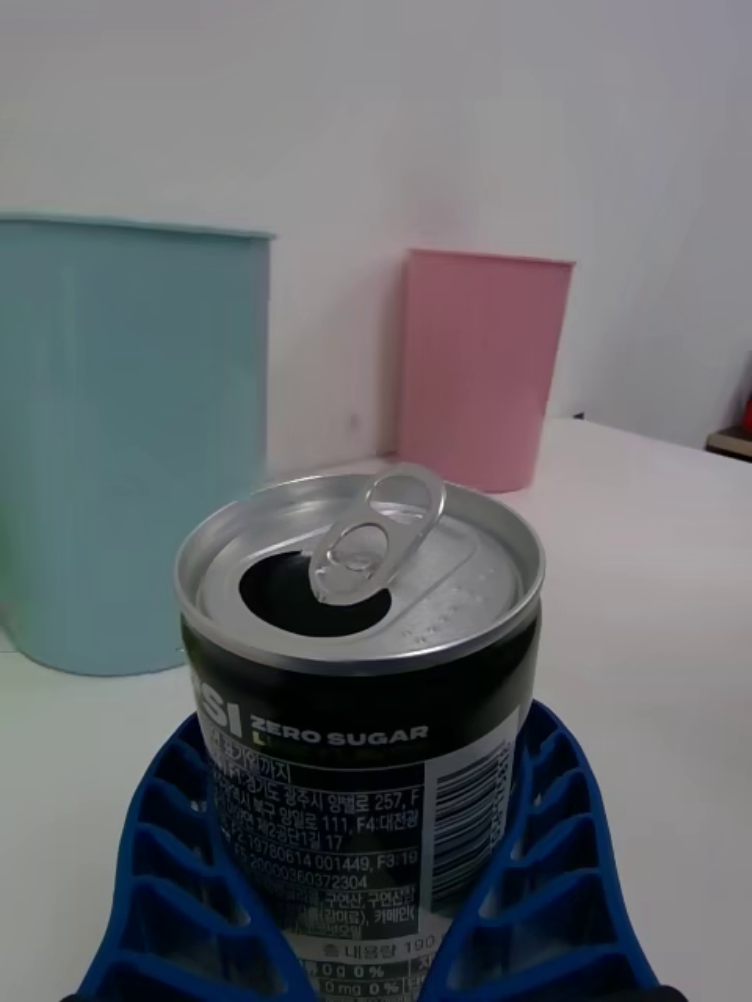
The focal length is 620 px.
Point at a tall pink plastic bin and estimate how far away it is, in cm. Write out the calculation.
Pixel: (478, 356)
Opposite edges: (403, 365), (550, 378)
Size in pixels = sqrt((550 - 403)^2 + (378 - 365)^2) = 148 px
Physical size: about 14.4 cm
Distance from the camera = focal length * physical size / size in pixels = 620 * 14.4 / 148 = 60.3 cm
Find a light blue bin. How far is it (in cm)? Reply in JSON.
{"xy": [126, 392], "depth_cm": 27.0}
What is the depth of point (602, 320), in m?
0.924
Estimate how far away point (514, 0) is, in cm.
61.3
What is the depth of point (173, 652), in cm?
33.3
